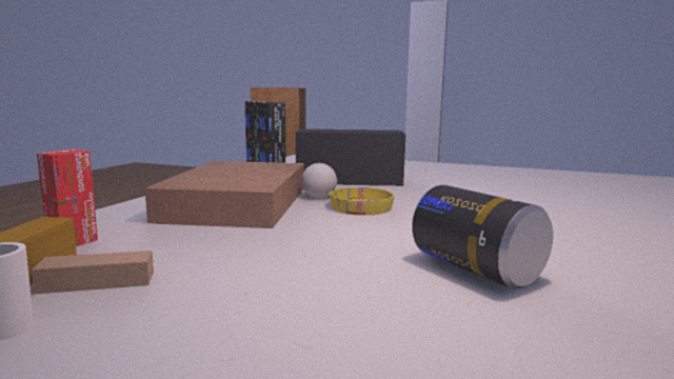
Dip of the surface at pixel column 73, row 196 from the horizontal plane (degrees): 90°
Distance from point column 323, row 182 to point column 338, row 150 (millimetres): 142 millimetres
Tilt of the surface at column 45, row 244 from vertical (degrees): 0°
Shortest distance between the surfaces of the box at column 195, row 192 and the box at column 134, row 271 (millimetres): 152 millimetres
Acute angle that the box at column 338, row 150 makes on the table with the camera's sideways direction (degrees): 2°
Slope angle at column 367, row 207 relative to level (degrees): 79°
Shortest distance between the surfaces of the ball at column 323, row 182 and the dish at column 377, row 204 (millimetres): 13 millimetres
